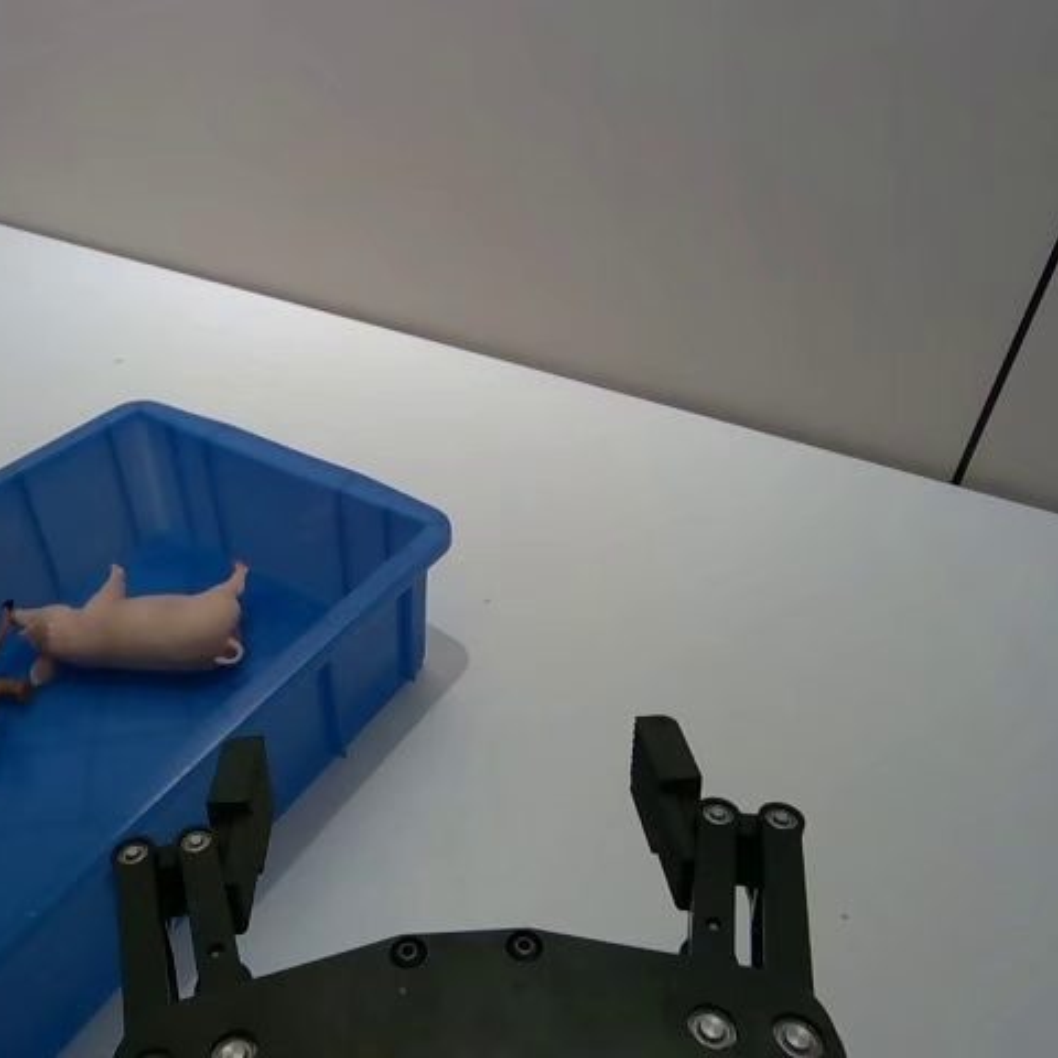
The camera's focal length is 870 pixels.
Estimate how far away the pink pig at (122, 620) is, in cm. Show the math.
True span ≈ 8.9 cm
Edge pixels: (20, 630), (239, 609)
Apparent span = √((239 − 20)² + (630 − 609)²) = 220 px
Depth = focal length × true span ÷ apparent span = 870 × 8.9 ÷ 220 = 35.2 cm
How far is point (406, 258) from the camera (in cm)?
58.9
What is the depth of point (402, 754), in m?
0.33
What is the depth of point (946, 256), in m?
0.42
